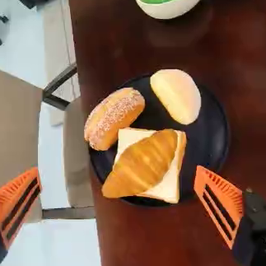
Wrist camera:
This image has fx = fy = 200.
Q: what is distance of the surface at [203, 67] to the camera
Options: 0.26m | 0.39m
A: 0.39m
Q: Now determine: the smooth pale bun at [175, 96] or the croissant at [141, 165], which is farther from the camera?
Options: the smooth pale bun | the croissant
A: the smooth pale bun
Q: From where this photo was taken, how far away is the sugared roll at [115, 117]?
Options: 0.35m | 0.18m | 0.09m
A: 0.35m
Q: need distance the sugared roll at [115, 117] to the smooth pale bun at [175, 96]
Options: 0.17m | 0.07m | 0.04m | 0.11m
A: 0.11m
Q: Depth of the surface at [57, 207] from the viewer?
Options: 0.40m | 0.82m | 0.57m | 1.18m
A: 1.18m
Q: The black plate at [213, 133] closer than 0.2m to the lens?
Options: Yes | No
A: No
